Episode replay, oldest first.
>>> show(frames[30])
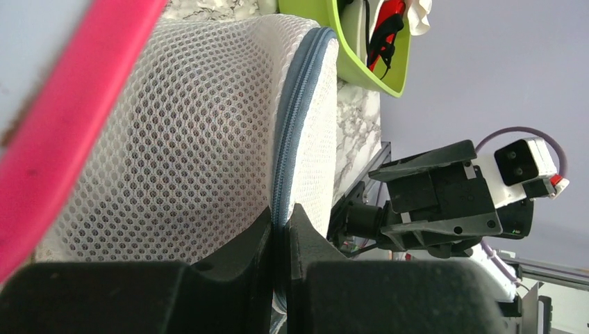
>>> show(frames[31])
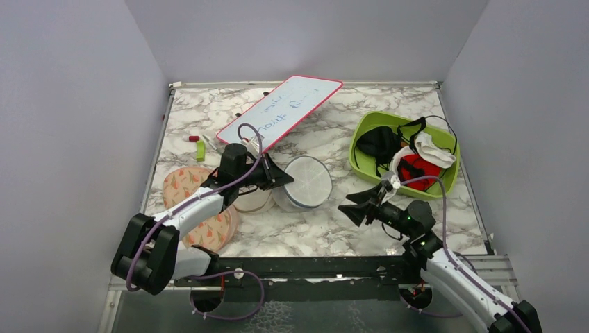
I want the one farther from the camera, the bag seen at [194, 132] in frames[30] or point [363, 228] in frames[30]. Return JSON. {"value": "point [363, 228] in frames[30]"}
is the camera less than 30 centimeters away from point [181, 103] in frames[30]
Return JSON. {"value": true}
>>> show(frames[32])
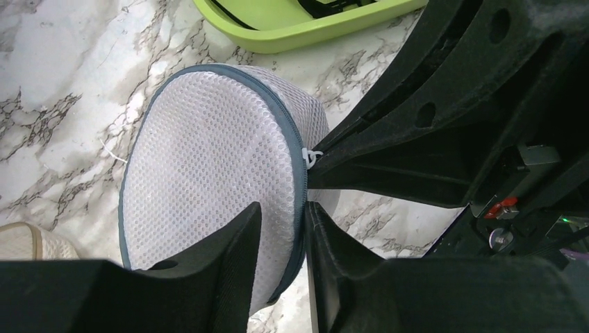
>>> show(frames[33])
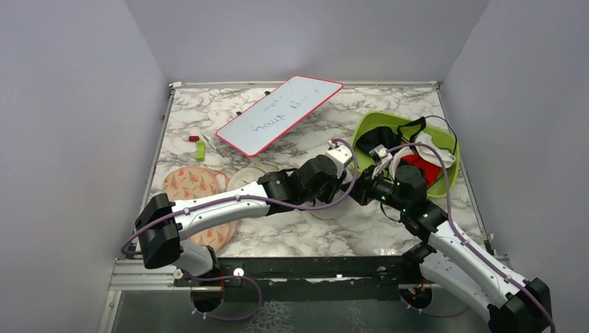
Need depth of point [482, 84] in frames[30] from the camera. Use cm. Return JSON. {"value_cm": 64}
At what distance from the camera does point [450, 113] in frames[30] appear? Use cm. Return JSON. {"value_cm": 70}
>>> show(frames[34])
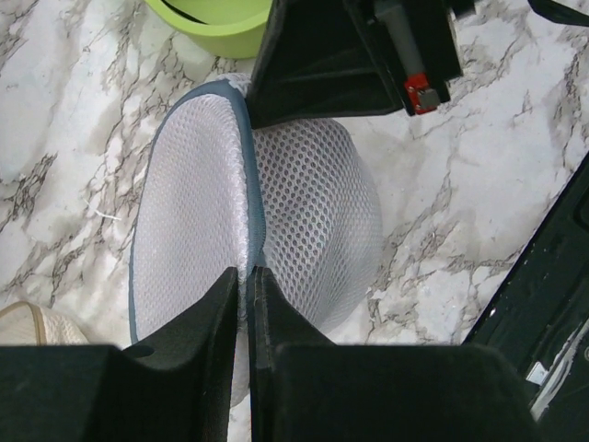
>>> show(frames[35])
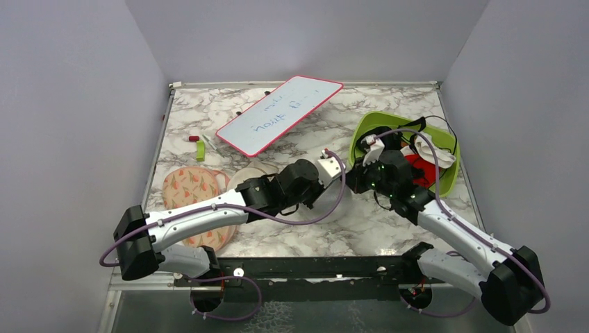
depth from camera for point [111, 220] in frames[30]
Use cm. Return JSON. {"value_cm": 14}
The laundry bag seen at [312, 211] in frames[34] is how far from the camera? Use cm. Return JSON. {"value_cm": 20}
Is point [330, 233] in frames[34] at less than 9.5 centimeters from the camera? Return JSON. {"value": false}
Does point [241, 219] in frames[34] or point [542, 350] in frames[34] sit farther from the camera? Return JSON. {"value": "point [542, 350] in frames[34]"}
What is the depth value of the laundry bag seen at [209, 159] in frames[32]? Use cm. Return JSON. {"value_cm": 17}
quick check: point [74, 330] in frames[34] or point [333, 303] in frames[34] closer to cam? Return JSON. {"value": "point [333, 303] in frames[34]"}
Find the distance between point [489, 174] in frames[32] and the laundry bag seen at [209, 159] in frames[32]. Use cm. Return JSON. {"value_cm": 14}
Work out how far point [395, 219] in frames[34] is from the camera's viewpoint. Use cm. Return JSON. {"value_cm": 33}
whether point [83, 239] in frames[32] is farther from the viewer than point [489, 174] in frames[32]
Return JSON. {"value": true}
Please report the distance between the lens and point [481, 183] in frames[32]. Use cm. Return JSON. {"value_cm": 12}
